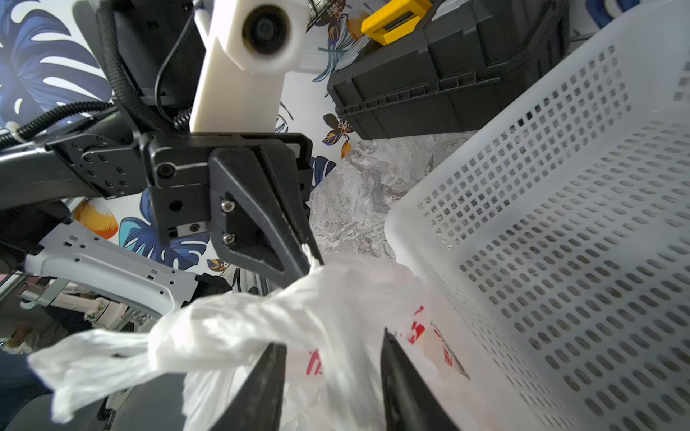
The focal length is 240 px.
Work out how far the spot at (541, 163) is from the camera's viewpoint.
around 11.3 in

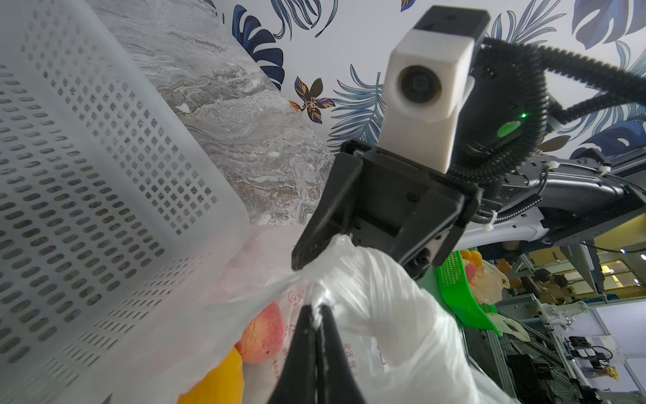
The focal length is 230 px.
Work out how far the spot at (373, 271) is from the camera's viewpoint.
around 4.2 in

